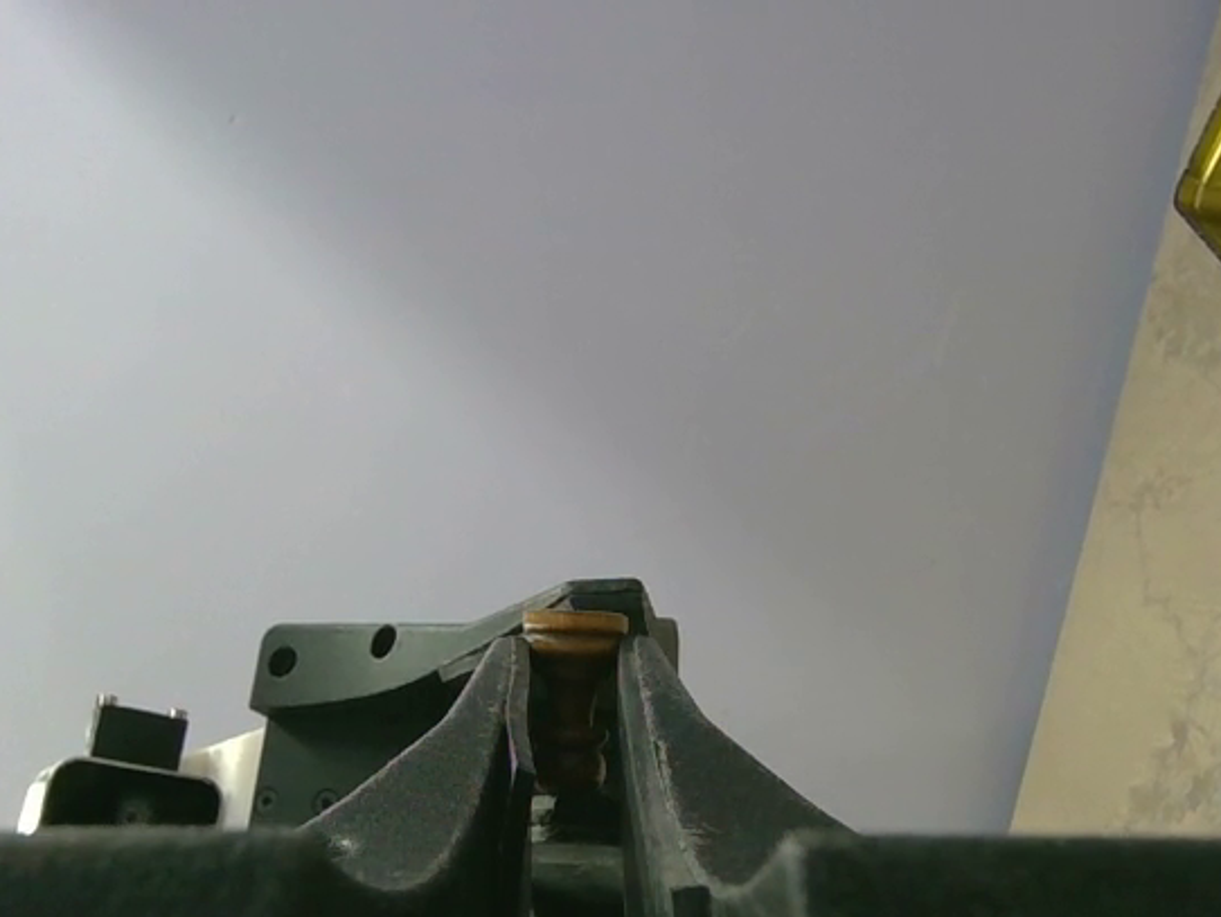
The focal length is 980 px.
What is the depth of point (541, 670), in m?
0.138
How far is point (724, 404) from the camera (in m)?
0.727
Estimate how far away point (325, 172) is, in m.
0.749
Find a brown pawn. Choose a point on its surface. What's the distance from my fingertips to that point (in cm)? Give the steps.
Where the fingertips would meet: at (577, 656), depth ≈ 15.0 cm
Brown pawn: at (573, 640), depth ≈ 13.9 cm
Ahead = object depth - fingertip depth = 13.9 - 15.0 = -1.1 cm
Right of the fingertips ≈ 0.0 cm
Down from the fingertips ≈ -0.3 cm
Distance = sqrt(ahead^2 + right^2 + down^2) = sqrt((-1.1)^2 + 0.0^2 + (-0.3)^2) = 1.1 cm
